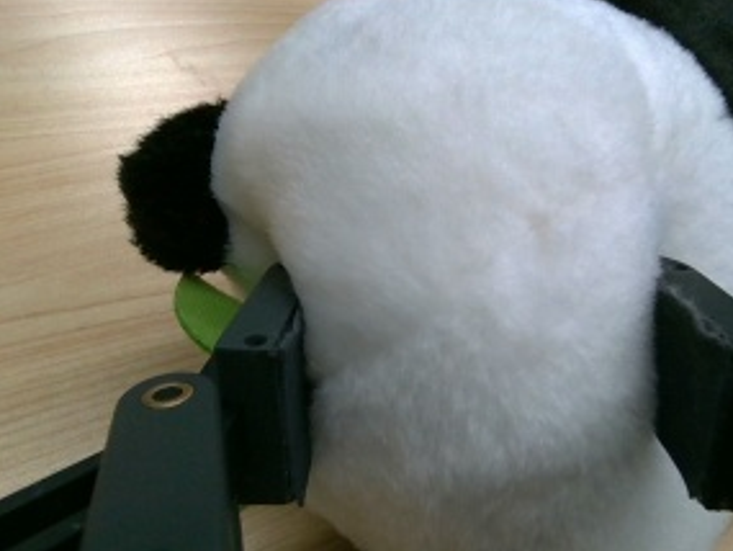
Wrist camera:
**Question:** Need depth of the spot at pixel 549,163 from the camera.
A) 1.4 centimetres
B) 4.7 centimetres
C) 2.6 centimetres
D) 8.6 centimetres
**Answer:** D

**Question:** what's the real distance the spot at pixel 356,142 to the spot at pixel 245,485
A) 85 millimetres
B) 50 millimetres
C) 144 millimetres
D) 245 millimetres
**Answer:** B

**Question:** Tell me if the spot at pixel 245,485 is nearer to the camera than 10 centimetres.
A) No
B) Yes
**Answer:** B

